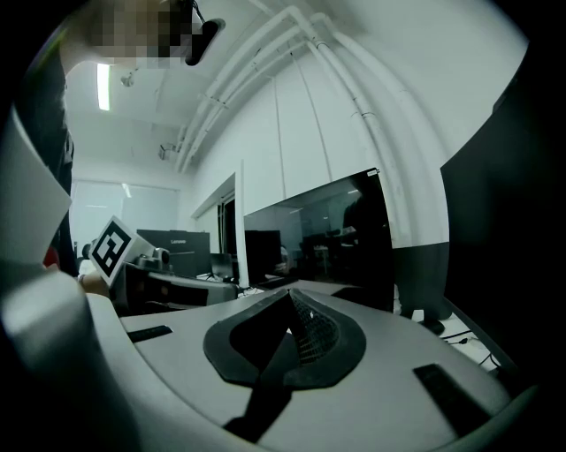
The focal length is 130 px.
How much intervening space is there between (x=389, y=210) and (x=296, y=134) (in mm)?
724

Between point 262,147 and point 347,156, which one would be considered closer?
point 347,156

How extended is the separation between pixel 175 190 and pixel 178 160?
2.381 ft

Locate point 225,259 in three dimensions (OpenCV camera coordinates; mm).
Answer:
(-553, 309, 1095)

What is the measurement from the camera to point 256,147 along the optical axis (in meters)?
1.07

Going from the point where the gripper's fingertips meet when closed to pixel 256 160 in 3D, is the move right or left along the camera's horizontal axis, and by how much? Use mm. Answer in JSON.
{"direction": "left", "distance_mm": 264}

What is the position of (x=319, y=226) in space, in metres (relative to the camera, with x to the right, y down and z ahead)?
(0.091, 0.004, 0.377)

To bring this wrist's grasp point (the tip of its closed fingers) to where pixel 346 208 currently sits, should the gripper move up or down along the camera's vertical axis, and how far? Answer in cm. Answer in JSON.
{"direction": "up", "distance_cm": 9.5}

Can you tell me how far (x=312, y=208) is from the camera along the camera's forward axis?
15.45 inches

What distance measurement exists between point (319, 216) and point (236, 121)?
193.5cm

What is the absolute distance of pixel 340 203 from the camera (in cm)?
33.5

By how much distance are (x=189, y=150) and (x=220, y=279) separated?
9.084 feet

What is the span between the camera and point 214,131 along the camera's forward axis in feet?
6.66

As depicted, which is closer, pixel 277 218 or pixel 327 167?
pixel 277 218

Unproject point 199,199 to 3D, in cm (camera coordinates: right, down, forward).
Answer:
(-172.9, -50.8, 231.4)

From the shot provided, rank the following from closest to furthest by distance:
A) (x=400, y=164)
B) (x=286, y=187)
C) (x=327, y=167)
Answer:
(x=400, y=164) → (x=327, y=167) → (x=286, y=187)

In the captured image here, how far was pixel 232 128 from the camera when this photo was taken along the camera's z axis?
155.0 cm

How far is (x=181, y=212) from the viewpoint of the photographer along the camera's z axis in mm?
2735

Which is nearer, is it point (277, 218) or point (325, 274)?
point (325, 274)

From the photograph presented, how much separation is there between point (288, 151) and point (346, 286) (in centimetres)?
82.6

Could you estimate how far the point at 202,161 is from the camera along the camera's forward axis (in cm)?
244.7

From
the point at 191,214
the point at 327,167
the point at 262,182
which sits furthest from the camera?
the point at 191,214

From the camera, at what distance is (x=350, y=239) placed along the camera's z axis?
31.6cm

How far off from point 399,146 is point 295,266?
62.3 cm

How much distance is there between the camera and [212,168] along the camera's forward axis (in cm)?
189.1

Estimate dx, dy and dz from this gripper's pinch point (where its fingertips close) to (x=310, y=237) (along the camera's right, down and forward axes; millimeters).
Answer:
(76, -17, 291)

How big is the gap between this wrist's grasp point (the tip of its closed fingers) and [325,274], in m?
0.29
